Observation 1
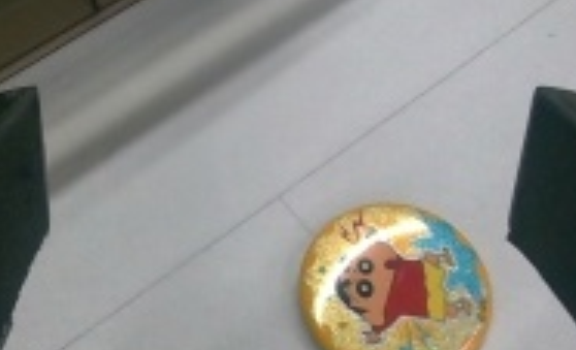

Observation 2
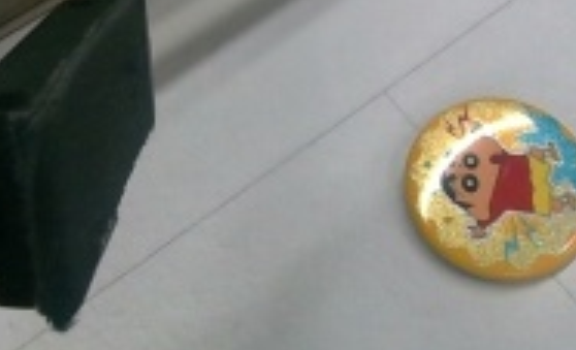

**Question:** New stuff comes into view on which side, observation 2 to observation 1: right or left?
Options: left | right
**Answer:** right

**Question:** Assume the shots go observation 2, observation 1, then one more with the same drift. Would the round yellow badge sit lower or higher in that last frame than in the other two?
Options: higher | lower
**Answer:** lower

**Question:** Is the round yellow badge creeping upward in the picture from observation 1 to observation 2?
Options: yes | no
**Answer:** yes

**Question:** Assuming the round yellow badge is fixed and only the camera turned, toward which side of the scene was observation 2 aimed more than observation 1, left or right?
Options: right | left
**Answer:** left

